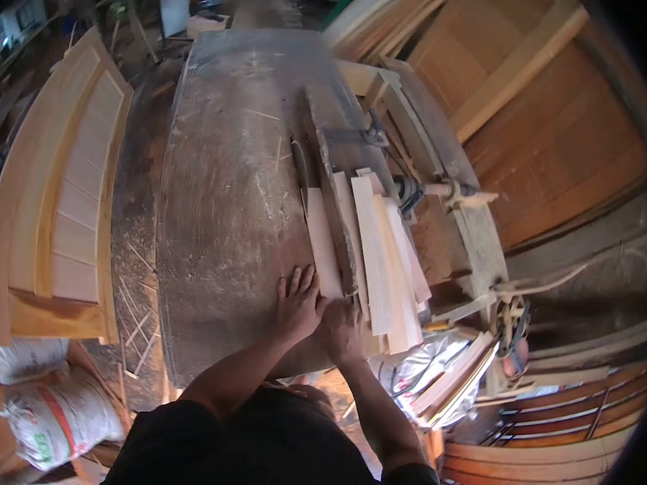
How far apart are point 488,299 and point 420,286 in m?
0.487

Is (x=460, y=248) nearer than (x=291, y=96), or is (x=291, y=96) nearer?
(x=291, y=96)

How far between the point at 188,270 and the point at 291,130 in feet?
1.702

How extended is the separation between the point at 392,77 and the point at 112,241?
6.447ft

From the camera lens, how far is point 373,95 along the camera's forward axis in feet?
4.125

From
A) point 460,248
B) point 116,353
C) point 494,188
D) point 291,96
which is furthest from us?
point 494,188

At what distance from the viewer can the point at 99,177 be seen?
113.6 centimetres

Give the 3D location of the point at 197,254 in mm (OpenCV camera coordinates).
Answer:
(-292, 27, 526)

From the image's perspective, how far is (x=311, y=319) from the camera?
1.629ft

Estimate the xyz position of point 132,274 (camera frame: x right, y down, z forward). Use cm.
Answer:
(-114.6, 19.0, 116.8)

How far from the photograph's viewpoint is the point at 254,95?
28.95 inches

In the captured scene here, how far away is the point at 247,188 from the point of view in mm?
613

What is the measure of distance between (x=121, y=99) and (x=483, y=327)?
3.059 m

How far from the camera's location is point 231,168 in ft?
2.038

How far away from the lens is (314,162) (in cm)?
70.4

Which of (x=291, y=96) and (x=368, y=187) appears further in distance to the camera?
(x=291, y=96)

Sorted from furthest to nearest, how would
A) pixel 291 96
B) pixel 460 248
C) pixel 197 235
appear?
pixel 460 248, pixel 291 96, pixel 197 235

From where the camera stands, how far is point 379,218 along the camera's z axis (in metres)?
0.609

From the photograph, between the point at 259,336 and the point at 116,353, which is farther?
the point at 116,353

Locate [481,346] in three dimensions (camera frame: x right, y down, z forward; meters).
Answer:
(0.654, 0.415, 0.797)

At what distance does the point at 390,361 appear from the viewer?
0.869 m

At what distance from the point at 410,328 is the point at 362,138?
1.990ft

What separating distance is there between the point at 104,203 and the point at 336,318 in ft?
5.502
